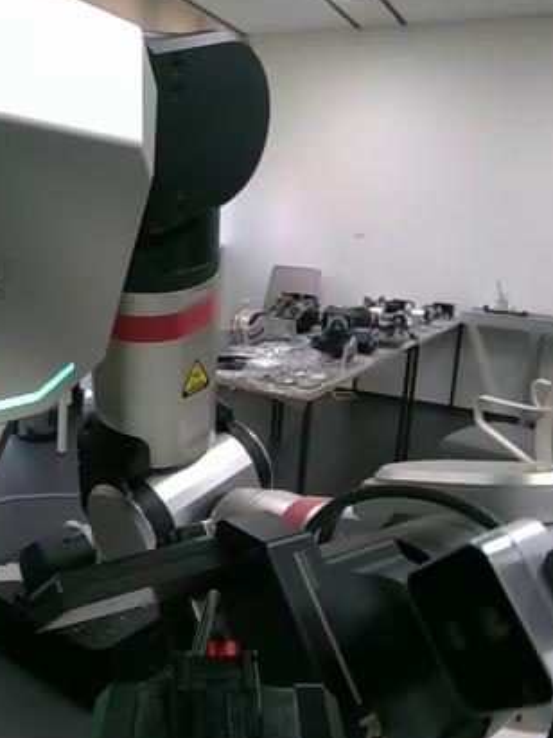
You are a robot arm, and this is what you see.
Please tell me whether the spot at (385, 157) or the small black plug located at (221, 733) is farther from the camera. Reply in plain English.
That's the spot at (385, 157).
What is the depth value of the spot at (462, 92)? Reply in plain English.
Around 4.91 metres.
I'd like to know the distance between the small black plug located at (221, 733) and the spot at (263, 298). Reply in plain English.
5.52 metres
